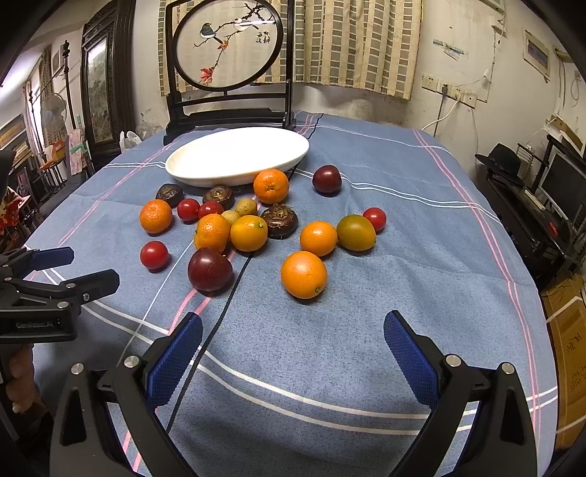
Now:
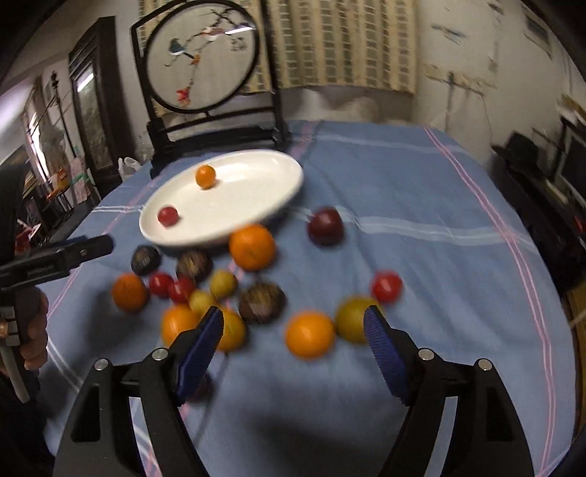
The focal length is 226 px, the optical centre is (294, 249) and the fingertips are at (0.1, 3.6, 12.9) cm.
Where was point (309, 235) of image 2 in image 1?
[313, 184]
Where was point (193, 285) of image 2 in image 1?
[220, 207]
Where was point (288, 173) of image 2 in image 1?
[296, 144]
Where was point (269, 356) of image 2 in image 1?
[284, 256]
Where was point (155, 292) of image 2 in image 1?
[182, 215]
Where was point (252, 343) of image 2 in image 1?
[270, 248]
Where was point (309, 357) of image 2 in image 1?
[318, 254]
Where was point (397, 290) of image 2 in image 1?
[381, 221]
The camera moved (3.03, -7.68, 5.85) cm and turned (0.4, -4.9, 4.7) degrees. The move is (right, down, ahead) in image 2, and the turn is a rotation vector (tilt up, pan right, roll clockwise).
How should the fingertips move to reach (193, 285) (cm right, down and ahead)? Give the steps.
In image 1: (220, 207)
Lens distortion: too large to triangulate
Depth by eye ≈ 20.1 cm
Right of the camera ≈ -9.7 cm
Down from the camera ≈ 3.4 cm
Offset = (right, down, depth) - fingertips = (-9.7, 3.4, 20.1) - (0.1, 3.6, 12.9) = (-9.8, -0.2, 7.2) cm
Between the fingers? no
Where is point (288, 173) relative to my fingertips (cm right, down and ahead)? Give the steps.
In image 1: (296, 144)
Lens distortion: too large to triangulate
Depth by eye ≈ 32.8 cm
Right of the camera ≈ -0.8 cm
Down from the camera ≈ -11.4 cm
Offset = (right, down, depth) - fingertips = (-0.8, -11.4, 32.8) - (0.1, 3.6, 12.9) = (-0.9, -15.0, 19.9) cm
Between the fingers? no
